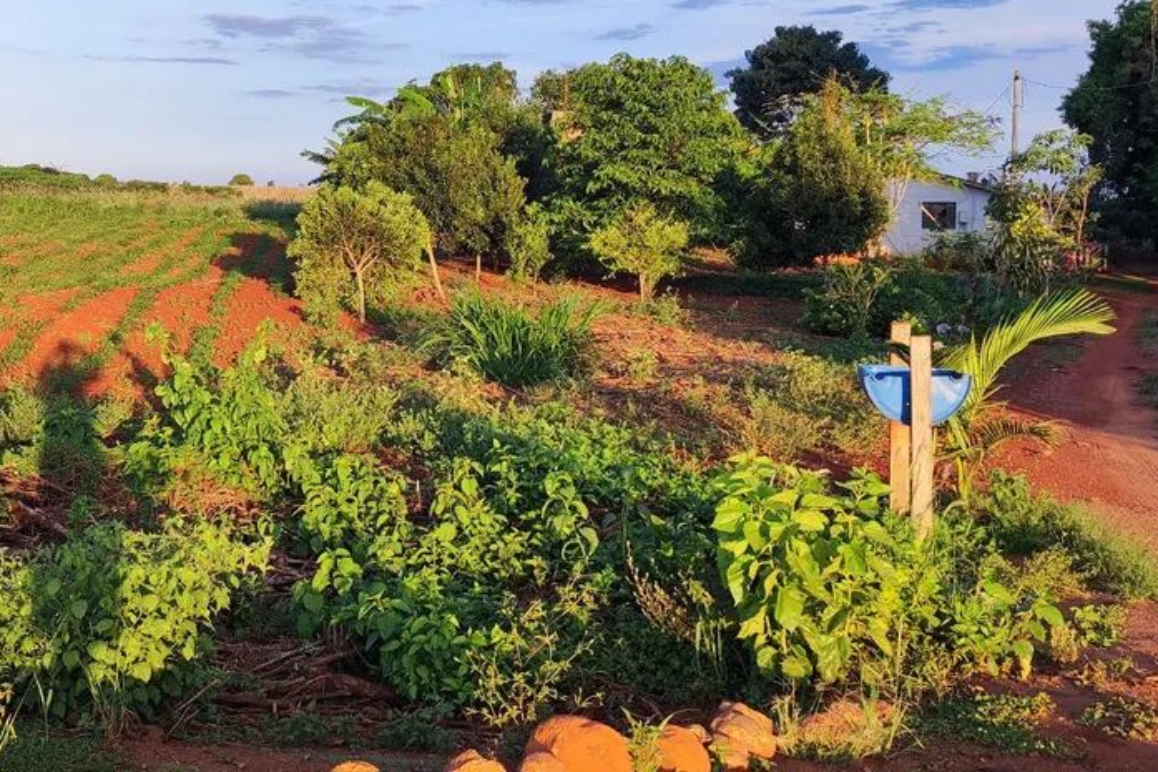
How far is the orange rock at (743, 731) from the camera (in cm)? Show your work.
Opposite edges: (709, 736), (778, 736)
Actual size ≈ 20.9 cm
Size in the image = 778 − 709 = 69 px
Focal length ≈ 1190 px
Depth = focal length × actual size ÷ size in the image = 1190 × 20.9 ÷ 69 = 360.4 cm
